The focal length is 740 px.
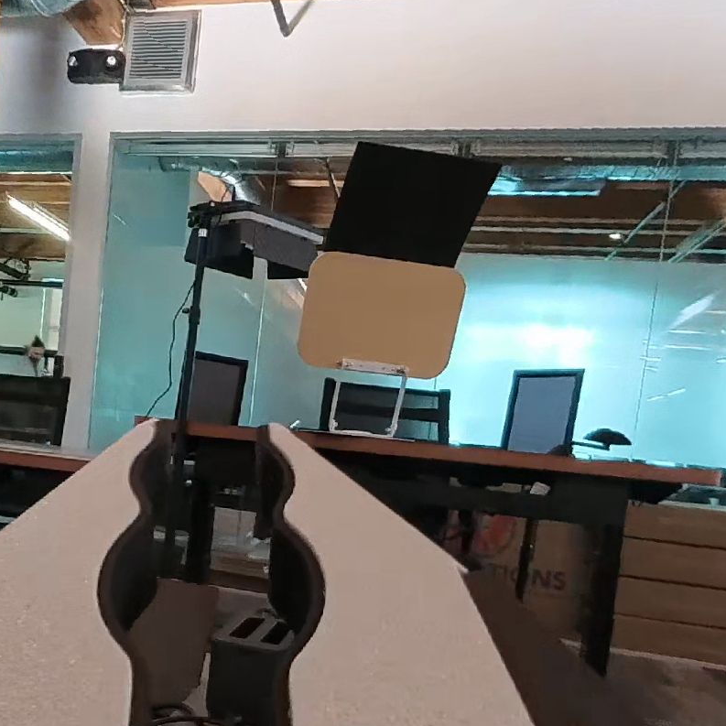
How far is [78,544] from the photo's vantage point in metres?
0.092

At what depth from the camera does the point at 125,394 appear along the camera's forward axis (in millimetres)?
4072

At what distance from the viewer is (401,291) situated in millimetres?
1639

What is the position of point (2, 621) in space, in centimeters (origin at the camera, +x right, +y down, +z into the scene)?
(-4.2, 3.0, 7.7)

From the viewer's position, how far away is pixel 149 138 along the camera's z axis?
13.374 ft

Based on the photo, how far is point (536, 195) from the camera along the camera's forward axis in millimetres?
4080

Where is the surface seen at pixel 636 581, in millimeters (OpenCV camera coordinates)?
(1246, 1067, 3685)

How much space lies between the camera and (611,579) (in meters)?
1.869

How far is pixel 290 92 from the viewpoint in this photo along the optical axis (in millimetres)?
4061

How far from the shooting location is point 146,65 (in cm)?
409.2

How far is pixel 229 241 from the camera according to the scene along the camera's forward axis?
1.656 m
